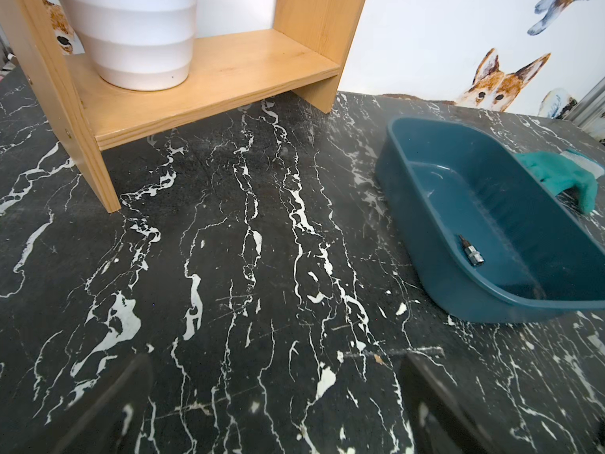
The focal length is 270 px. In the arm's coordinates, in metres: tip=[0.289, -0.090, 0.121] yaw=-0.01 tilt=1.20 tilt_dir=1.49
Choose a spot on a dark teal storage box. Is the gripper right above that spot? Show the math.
Dark teal storage box: pixel (457, 186)
Spot straight below the gripper: (248, 414)
Offset right in the picture ≈ 0.277 m
Offset up in the picture ≈ 0.253 m
Picture right, in the arm's axes = (cos(yaw), sin(yaw)) = (cos(-0.01), sin(-0.01)) = (1.000, -0.010)
Picture up, in the arm's axes = (-sin(yaw), cos(yaw)) = (0.010, 1.000)
Move = offset right × picture right + offset up × picture up = 0.277 × (1.000, -0.010) + 0.253 × (0.010, 1.000) = (0.280, 0.250) m
Goal = tip + move = (0.289, -0.090) + (0.280, 0.250) = (0.569, 0.160) m
Distance to move = √(0.280² + 0.250²) = 0.375 m
Lined up (within 0.02 m)? 0.375 ≥ 0.02, so no
